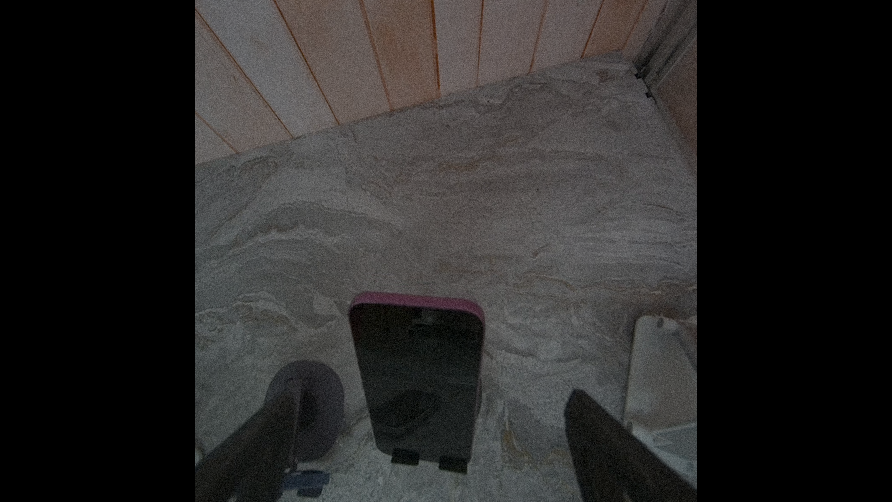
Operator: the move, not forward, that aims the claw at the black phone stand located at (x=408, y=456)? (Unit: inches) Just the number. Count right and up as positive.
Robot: -0.5, -5.5
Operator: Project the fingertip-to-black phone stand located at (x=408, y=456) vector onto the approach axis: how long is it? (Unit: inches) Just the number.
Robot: 2.4
